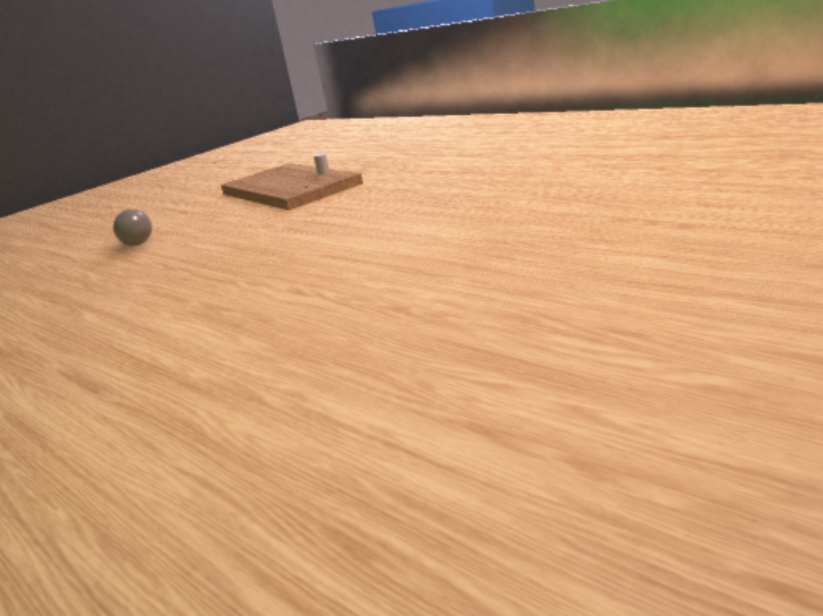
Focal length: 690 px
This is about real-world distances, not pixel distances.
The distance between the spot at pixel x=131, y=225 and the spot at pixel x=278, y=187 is 0.193 metres.
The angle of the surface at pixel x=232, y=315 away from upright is 90 deg.
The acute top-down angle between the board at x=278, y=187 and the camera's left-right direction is 50 deg.
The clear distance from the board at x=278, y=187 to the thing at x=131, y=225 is 0.138 metres.
